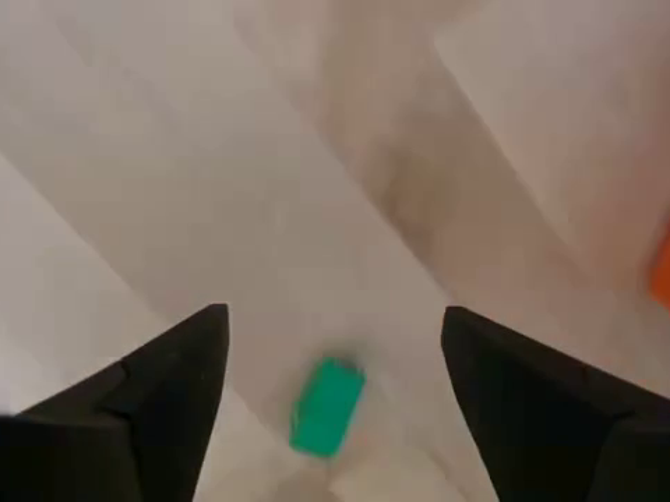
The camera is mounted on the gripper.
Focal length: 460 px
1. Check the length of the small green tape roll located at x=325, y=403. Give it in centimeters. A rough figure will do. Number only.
4
